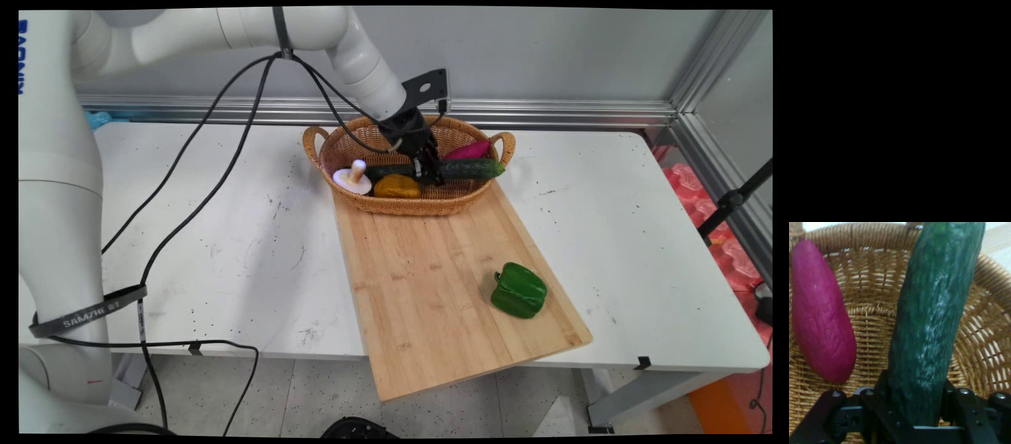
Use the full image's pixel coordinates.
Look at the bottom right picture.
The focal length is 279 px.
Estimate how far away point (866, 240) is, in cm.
21.7
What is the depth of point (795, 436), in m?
0.10
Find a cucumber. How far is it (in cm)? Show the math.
Position in the image: (933, 329)
Edges: (897, 311), (958, 325)
Size in the image = √((958 − 897)² + (325 − 311)²) = 63 px
Actual size ≈ 3.1 cm
Distance from the camera = focal length × actual size ÷ size in the image = 279 × 3.1 ÷ 63 = 13.7 cm
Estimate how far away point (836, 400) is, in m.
0.13
